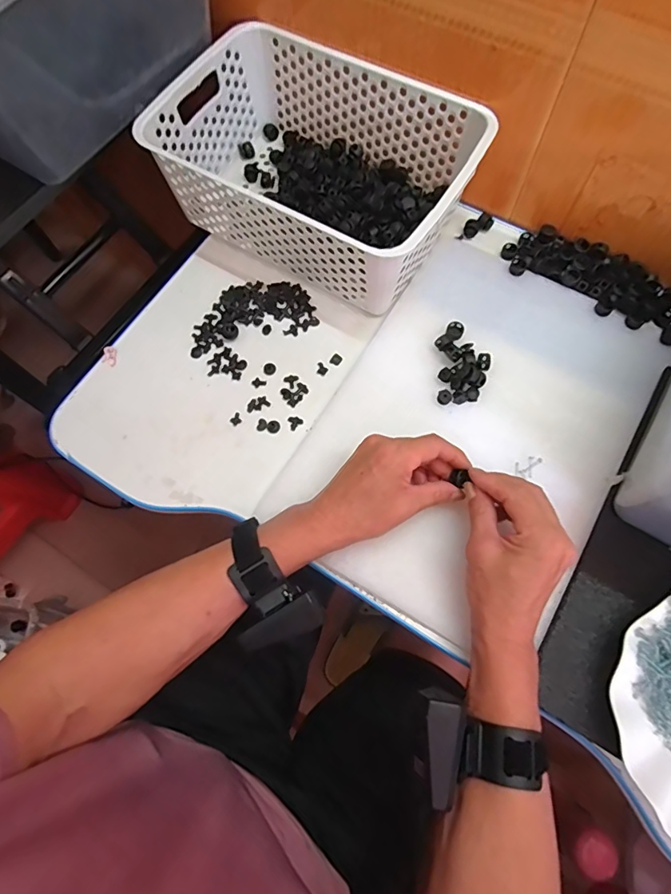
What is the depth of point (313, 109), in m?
0.47
